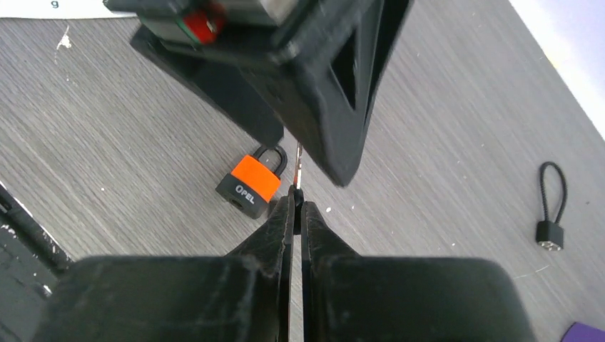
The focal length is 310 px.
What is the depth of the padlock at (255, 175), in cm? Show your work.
Actual size ≈ 4.2 cm
Endpoints: (239, 162), (276, 191)
Apparent size = √((276 - 239)² + (191 - 162)²) = 47 px
Distance = focal length × actual size / apparent size = 310 × 4.2 / 47 = 27.7 cm
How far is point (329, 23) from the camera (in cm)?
6.9
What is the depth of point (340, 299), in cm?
3.2
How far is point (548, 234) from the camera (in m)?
0.421
